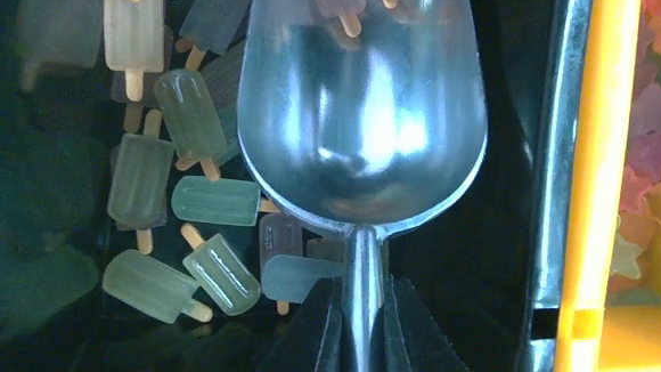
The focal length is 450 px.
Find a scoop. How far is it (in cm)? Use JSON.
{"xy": [362, 140], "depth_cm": 11.6}
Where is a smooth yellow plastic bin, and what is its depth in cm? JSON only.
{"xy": [619, 354], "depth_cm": 14.9}
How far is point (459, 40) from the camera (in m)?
0.122
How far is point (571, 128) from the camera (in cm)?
9.3
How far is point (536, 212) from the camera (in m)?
0.095
